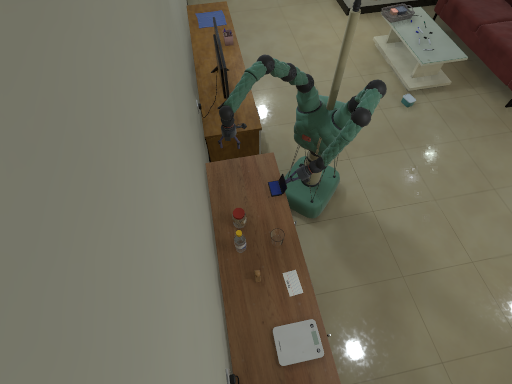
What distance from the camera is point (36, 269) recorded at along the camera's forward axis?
20.4cm

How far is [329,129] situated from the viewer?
1.883 m

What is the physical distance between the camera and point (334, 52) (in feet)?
12.989

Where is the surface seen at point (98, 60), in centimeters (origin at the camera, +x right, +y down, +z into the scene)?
(-20.9, -17.5, 39.0)

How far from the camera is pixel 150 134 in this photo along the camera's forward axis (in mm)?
613

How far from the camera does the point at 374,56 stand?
12.804ft

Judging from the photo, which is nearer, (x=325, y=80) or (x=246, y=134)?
(x=246, y=134)

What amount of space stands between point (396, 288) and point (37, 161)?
2.595m

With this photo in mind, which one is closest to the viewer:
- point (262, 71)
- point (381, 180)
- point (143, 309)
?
point (143, 309)

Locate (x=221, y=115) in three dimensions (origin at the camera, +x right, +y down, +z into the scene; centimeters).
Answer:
(-17.7, -39.2, 150.7)

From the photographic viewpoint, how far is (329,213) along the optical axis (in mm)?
2693

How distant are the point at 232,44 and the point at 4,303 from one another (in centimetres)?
344.3

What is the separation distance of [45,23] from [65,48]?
0.105ft

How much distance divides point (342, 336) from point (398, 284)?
0.628 m

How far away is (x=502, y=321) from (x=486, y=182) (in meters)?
1.301

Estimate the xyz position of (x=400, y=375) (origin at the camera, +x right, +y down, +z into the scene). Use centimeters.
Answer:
(99.8, 126.8, 203.2)

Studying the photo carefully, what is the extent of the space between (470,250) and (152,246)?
285.4cm

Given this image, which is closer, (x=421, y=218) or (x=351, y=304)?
(x=351, y=304)

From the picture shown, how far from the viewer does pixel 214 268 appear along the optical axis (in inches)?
59.64

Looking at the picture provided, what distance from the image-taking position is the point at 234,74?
2935mm

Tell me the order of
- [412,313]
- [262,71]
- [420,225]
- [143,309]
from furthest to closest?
[420,225]
[412,313]
[262,71]
[143,309]

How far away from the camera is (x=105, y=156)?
14.11 inches
